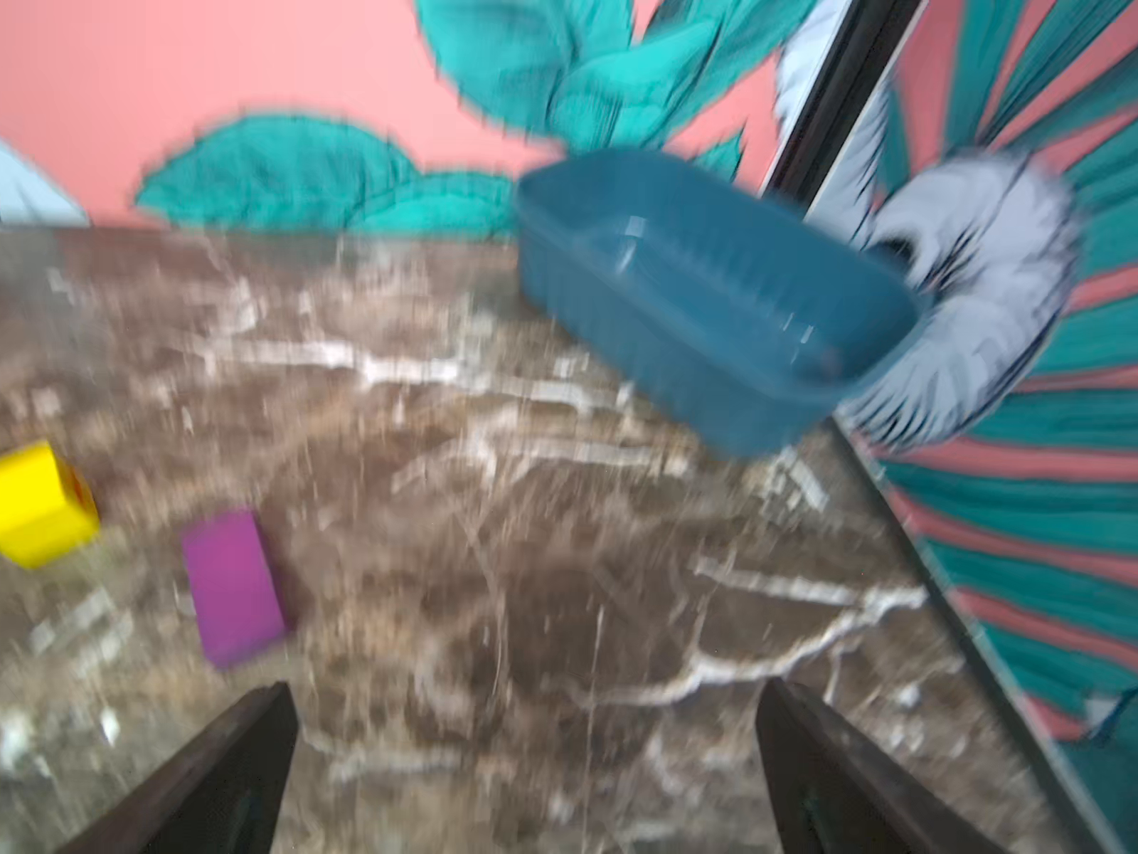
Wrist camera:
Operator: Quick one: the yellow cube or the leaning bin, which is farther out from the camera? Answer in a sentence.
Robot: Of the leaning bin and the yellow cube, the one sitting further away is the leaning bin.
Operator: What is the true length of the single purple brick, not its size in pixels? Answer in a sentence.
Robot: In the real world, the longest dimension of the single purple brick is about 62 mm.
